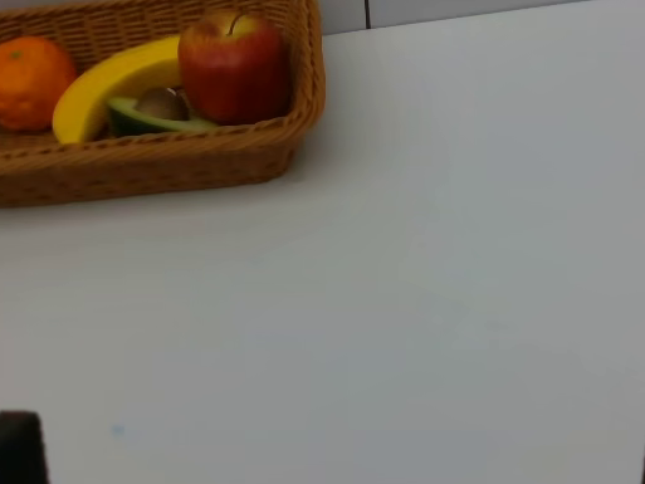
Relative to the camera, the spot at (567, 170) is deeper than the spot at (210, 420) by 10.3 cm.
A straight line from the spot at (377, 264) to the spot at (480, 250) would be 6.6 cm long.
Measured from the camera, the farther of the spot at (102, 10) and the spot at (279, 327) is the spot at (102, 10).
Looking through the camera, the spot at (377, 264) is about 48.5 cm away.
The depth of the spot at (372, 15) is 65.7 cm.
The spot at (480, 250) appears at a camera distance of 48.4 cm.
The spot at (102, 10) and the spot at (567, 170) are 37.9 cm apart.
